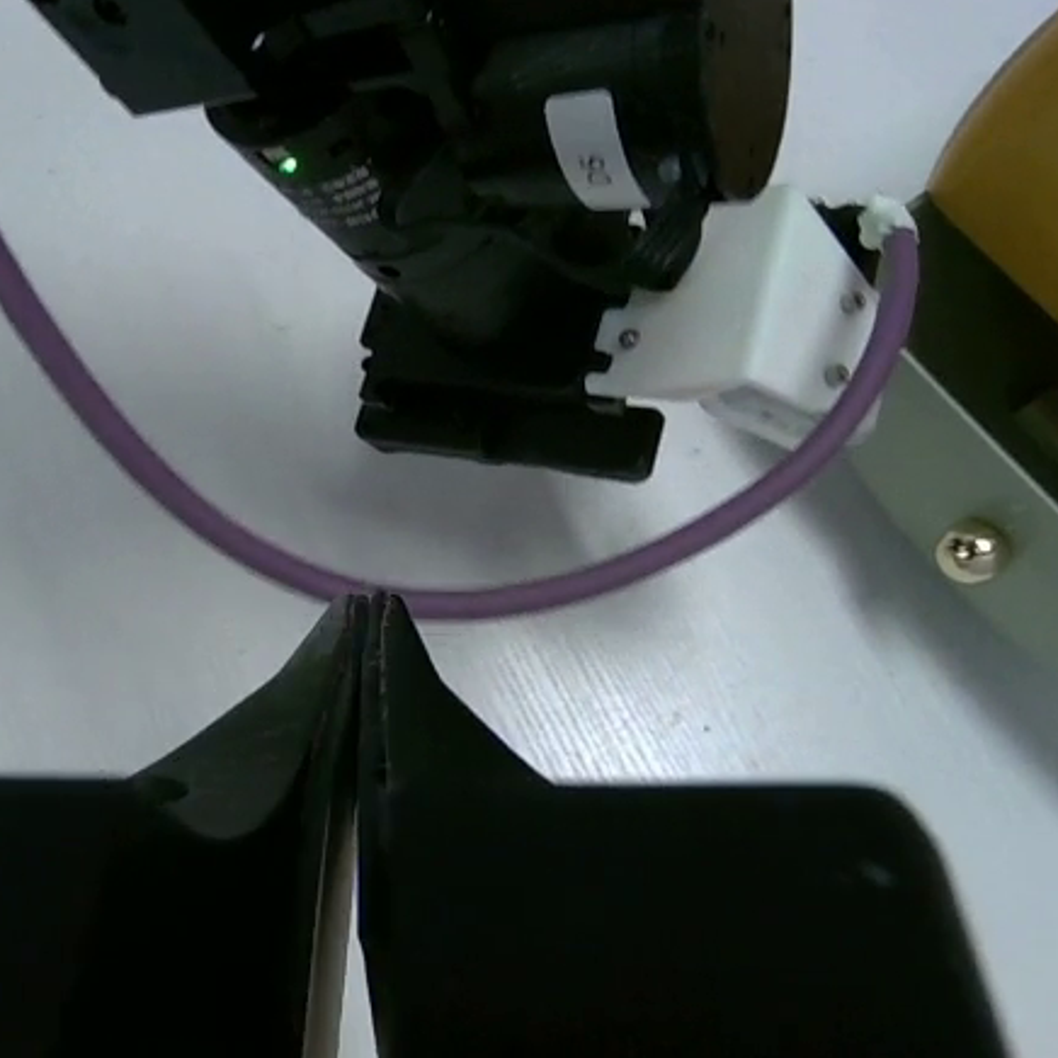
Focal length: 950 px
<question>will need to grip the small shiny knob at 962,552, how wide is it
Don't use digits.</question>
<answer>Twenty-three millimetres</answer>
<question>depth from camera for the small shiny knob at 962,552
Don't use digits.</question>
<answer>Three hundred twenty-four millimetres</answer>
